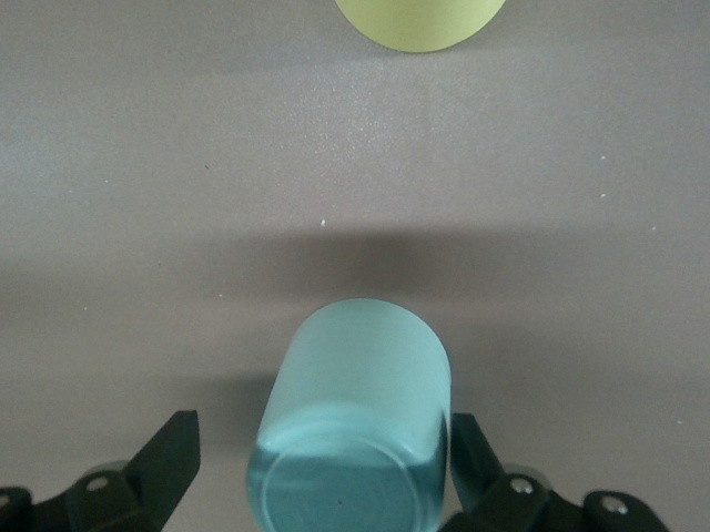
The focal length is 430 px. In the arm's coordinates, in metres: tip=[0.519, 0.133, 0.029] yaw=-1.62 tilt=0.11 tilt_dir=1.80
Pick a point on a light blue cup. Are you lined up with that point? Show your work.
Light blue cup: at (348, 459)
Where the gripper would land: (329, 423)
Gap right in the picture ≈ 0.012 m
Gap up in the picture ≈ 0.012 m (as if seen from straight overhead; perspective puts the point's pixel below the landing spot)
Picture right, in the arm's axes = (cos(yaw), sin(yaw)) = (cos(-1.62), sin(-1.62)) = (-0.049, -0.999)
Picture up, in the arm's axes = (-sin(yaw), cos(yaw)) = (0.999, -0.049)
Move = gap right × picture right + gap up × picture up = 0.012 × (-0.049, -0.999) + 0.012 × (0.999, -0.049) = (0.011, -0.013) m
Target = tip + move = (0.519, 0.133) + (0.011, -0.013) = (0.530, 0.120) m
Length of the move = √(0.011² + (-0.013)²) = 0.017 m
Lined up (within 0.02 m)? 0.017 < 0.02, so yes
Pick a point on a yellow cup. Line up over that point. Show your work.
Yellow cup: at (403, 24)
Where the gripper would land: (329, 423)
Gap right in the picture ≈ 0.028 m
Gap up in the picture ≈ 0.149 m
Picture right, in the arm's axes = (cos(yaw), sin(yaw)) = (cos(-1.62), sin(-1.62)) = (-0.049, -0.999)
Picture up, in the arm's axes = (-sin(yaw), cos(yaw)) = (0.999, -0.049)
Move = gap right × picture right + gap up × picture up = 0.028 × (-0.049, -0.999) + 0.149 × (0.999, -0.049) = (0.147, -0.035) m
Target = tip + move = (0.519, 0.133) + (0.147, -0.035) = (0.666, 0.098) m
Length of the move = √(0.147² + (-0.035)²) = 0.151 m
Lined up to begin with (within 0.02 m)? 0.151 ≥ 0.02, so no
